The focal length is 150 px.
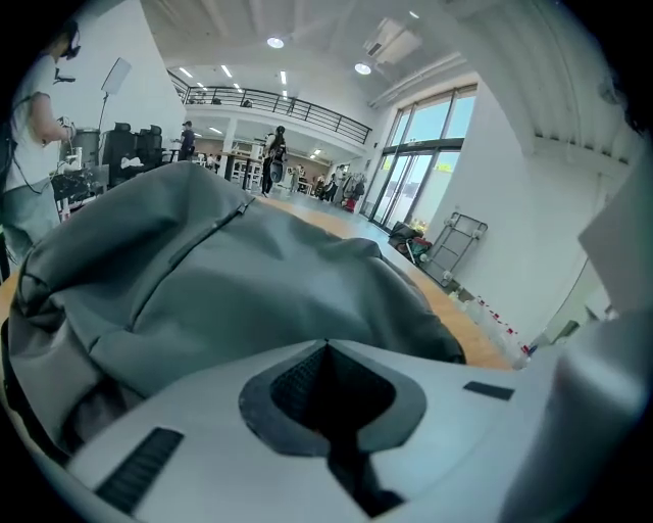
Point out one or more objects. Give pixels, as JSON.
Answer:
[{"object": "backpack", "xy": [255, 275]}]

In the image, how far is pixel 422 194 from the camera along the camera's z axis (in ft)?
10.365

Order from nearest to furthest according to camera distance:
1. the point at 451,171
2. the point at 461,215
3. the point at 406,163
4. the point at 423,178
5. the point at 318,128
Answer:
the point at 461,215, the point at 451,171, the point at 423,178, the point at 406,163, the point at 318,128

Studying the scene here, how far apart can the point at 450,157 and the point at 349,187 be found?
3.585 meters

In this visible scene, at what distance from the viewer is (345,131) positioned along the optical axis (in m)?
4.827

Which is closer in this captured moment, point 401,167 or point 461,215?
point 461,215

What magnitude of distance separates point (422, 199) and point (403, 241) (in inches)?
56.89

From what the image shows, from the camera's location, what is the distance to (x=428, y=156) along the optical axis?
9.834ft

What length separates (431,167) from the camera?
2.876m

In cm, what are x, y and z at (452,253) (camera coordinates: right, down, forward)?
(198.3, -14.5, 197.2)

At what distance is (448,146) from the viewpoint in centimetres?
233.5

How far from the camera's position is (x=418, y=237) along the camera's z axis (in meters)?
2.504

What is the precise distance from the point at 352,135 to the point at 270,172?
4439 mm

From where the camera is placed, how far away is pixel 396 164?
409.4 centimetres

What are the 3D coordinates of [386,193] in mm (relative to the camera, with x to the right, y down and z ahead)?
(1987, -2240, 4491)

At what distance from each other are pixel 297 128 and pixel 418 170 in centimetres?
443.9

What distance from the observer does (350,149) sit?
16.943 feet

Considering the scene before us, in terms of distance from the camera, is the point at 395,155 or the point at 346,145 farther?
the point at 346,145
